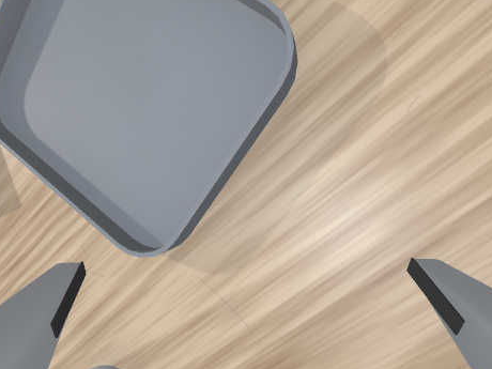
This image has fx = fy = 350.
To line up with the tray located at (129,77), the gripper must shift left.
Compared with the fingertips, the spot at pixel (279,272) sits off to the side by 31 millimeters right.
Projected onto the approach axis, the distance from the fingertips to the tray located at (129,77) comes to 154 millimeters.
